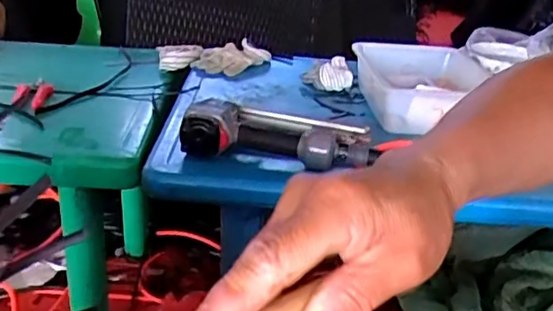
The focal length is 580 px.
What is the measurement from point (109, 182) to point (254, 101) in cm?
32.2

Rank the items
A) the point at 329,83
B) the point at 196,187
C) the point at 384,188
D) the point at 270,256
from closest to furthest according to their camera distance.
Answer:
the point at 270,256 → the point at 384,188 → the point at 196,187 → the point at 329,83

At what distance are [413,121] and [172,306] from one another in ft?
1.947

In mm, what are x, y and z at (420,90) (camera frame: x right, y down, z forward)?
(220, -99, 890)

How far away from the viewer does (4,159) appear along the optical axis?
0.749 m

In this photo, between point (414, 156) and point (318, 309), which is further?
point (414, 156)

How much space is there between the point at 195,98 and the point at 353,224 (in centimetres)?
78.9

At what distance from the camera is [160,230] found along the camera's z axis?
1.436 metres

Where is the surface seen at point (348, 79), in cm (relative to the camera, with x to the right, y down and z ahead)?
(13.2, -13.8, 106.2)

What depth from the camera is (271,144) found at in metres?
0.772

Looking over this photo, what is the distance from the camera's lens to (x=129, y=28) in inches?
69.50

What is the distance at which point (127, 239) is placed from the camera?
142.0 centimetres

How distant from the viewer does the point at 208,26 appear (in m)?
1.804

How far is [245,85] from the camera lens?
3.510ft

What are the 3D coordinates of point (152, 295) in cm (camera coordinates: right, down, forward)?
(-27.6, 31.0, 129.2)

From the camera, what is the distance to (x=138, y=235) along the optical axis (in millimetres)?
1414

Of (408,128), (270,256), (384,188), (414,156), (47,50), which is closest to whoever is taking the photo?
(270,256)

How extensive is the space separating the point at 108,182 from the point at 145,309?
591 millimetres

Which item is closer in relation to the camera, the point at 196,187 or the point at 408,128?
the point at 196,187

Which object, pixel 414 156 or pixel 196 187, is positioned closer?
pixel 414 156

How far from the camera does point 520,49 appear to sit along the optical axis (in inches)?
44.78

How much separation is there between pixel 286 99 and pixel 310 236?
80.6 centimetres

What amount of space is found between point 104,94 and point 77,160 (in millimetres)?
278
